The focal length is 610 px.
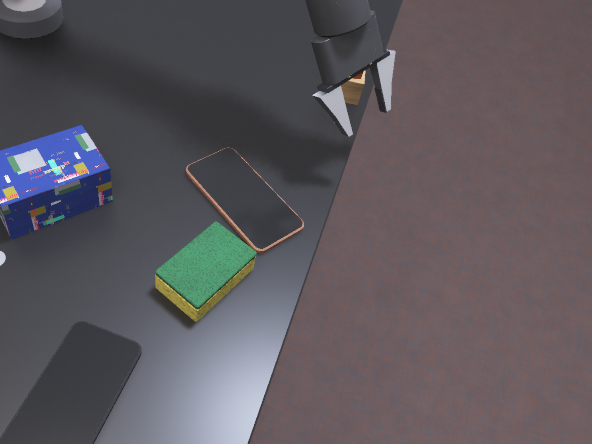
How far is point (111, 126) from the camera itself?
79.3cm

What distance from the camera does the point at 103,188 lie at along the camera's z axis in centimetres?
69.1

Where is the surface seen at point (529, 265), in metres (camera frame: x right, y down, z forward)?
(0.742, 0.137, 2.004)

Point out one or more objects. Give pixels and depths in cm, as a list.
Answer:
- phone (64, 411): 55.6 cm
- sponge (205, 270): 64.7 cm
- box (46, 180): 64.6 cm

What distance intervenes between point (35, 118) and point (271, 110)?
32.0 centimetres

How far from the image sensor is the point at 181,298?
630mm

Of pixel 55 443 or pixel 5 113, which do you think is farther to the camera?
pixel 5 113

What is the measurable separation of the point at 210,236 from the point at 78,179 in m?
0.16

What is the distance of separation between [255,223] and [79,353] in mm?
248

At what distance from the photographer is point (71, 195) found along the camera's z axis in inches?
26.26

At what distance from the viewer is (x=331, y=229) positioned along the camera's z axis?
1.95 meters

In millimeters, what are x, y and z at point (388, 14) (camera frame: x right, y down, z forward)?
(162, -365, 1073)

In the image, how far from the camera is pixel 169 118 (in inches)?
32.32

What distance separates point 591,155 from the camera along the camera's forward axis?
94.47 inches

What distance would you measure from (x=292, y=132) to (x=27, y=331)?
429 millimetres

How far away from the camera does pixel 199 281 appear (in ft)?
2.09
